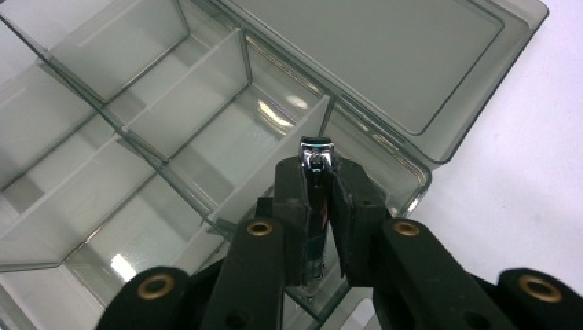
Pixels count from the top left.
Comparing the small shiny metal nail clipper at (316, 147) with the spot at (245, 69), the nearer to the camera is the small shiny metal nail clipper at (316, 147).
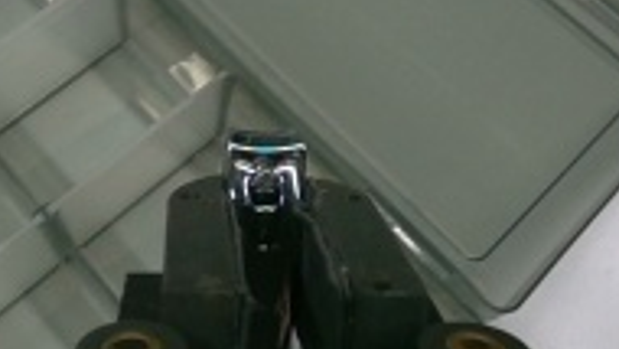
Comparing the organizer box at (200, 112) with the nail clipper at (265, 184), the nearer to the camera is the nail clipper.
